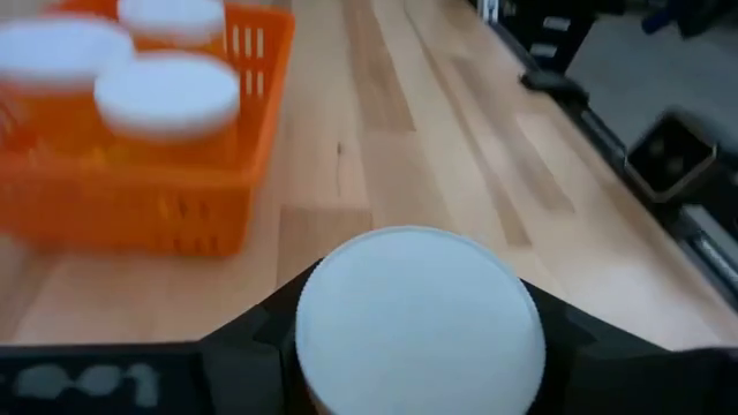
Prompt: Let me know the depth of the white cap at column 418, row 317. Give it in centimetres. Answer in JSON.
Response: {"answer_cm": 6.3}

Prompt: how far apart the white cap at column 418, row 317 and pixel column 629, row 72
Give it in centimetres. Answer in JSON.
Response: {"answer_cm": 289.2}

Prompt: How far is pixel column 151, row 36 from where the picture was taken? Give it in centimetres. Answer in JSON.
Response: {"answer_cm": 16.2}

Prompt: Using depth, how far is pixel column 623, row 89 from pixel column 256, row 359? Give it in centimetres. Answer in JSON.
Response: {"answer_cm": 267.7}

Prompt: From this vantage point, how far off is pixel column 90, row 218? Give it in centimetres. Answer in JSON.
Response: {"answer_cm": 13.3}

Prompt: Camera distance of pixel column 629, row 72? Give it in centimetres. Answer in JSON.
Response: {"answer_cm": 230.4}

Prompt: I'd like to know which is nearer the camera: pixel column 257, row 82 or pixel column 562, row 68. Answer in JSON.
Response: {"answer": "pixel column 257, row 82"}

